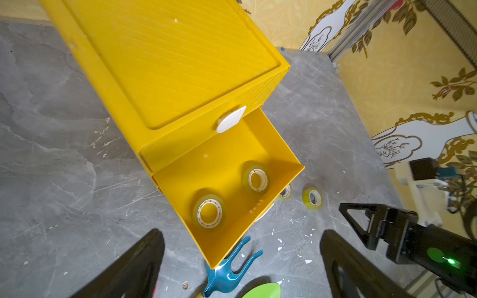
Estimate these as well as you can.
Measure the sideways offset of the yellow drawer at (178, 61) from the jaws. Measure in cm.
5.8 centimeters left

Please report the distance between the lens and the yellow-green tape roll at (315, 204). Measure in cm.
40.2 centimeters

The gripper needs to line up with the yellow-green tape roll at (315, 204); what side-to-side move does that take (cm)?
18.3 centimeters right

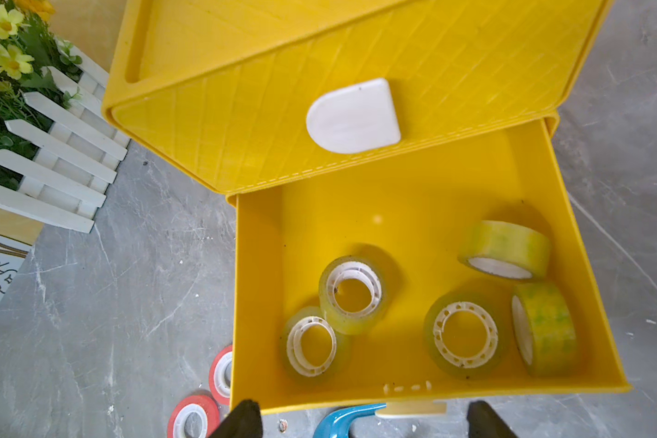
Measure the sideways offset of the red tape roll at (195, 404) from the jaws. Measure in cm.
16.2 centimeters left

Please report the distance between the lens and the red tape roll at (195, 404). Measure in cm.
30.7 centimeters

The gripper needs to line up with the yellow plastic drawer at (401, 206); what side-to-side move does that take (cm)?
3.1 centimeters right

